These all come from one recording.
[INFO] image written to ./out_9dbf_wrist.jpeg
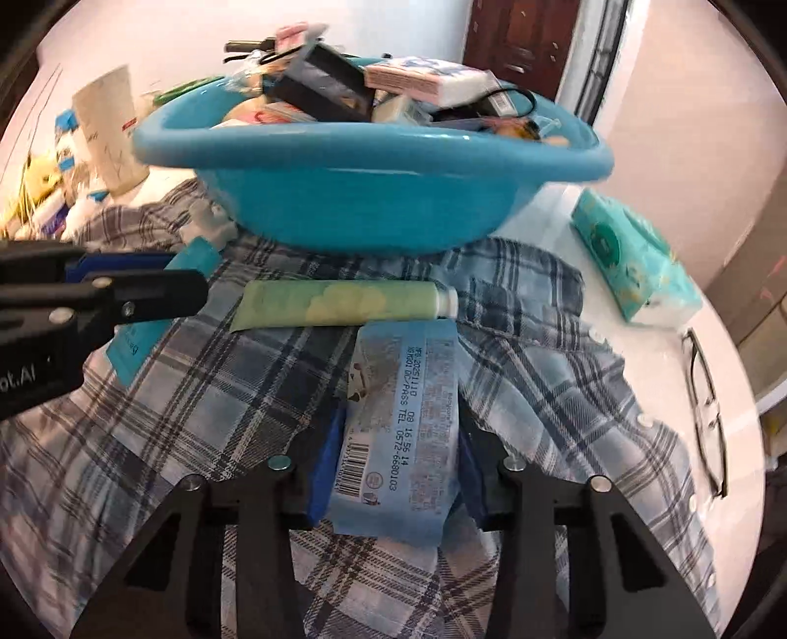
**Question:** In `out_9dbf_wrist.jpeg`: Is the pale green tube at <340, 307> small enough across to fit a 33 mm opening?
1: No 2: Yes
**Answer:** 2

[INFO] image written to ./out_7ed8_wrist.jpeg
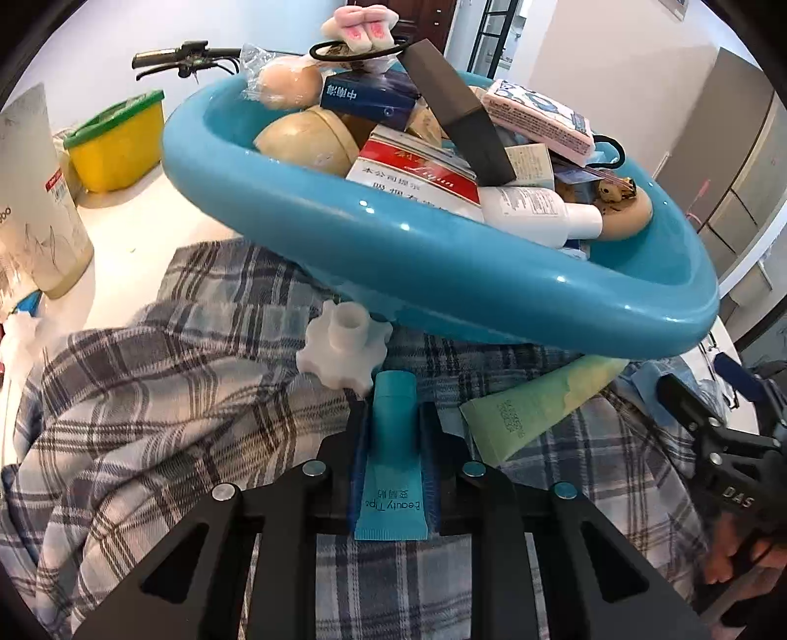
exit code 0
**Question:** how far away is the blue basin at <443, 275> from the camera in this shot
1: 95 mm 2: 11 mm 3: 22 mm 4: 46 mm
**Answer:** 4

